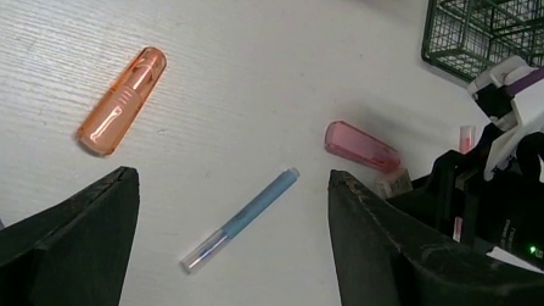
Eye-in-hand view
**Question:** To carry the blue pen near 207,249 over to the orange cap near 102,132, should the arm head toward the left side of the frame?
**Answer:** yes

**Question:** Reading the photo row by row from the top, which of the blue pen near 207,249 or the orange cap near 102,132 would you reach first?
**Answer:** the orange cap

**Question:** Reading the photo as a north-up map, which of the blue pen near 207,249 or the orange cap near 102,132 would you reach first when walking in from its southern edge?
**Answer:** the blue pen

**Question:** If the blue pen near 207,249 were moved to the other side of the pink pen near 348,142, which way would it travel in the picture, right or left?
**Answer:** right

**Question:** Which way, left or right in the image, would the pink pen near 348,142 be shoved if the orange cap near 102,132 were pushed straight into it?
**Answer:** right

